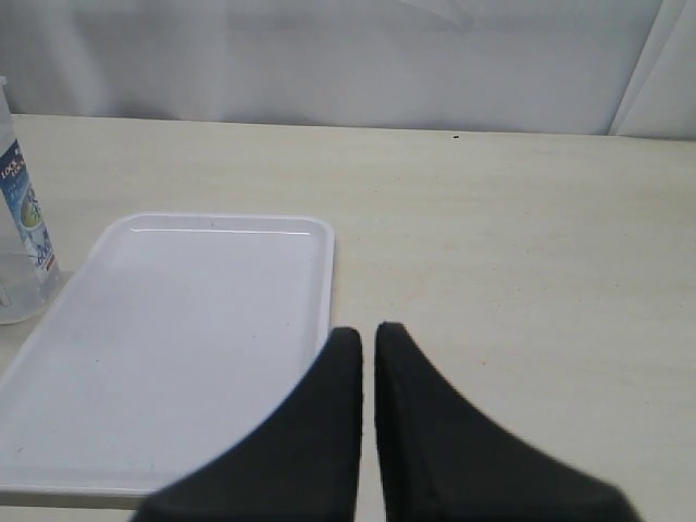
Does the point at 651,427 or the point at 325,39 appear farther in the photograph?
the point at 325,39

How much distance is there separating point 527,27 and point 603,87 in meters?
0.121

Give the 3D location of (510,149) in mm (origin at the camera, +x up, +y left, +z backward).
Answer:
(109, -197, -648)

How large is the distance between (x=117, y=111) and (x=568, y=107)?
580mm

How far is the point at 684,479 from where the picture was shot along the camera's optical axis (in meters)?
0.301

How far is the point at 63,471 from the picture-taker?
0.299 m

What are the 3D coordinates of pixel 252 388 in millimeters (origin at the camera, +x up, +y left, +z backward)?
(-96, 61, -346)

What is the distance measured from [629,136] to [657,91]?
2.36 inches

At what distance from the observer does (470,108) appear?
67.6cm

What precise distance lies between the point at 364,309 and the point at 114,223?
0.796 feet

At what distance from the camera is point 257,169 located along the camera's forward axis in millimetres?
599

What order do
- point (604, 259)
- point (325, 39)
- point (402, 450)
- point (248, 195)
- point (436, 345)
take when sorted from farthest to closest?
point (325, 39)
point (248, 195)
point (604, 259)
point (436, 345)
point (402, 450)

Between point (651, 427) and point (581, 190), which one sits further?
point (581, 190)

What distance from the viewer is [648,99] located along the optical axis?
64.1 centimetres

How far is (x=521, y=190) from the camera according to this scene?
1.850ft

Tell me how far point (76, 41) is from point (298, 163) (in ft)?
1.063

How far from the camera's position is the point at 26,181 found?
14.83 inches

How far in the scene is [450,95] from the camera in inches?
26.29

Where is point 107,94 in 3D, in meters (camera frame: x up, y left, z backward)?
(0.191, 0.313, -0.707)

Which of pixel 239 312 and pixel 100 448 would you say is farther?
pixel 239 312

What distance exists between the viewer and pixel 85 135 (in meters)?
0.666

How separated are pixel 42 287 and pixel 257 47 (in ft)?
1.262

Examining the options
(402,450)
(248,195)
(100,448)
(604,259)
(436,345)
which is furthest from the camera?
(248,195)
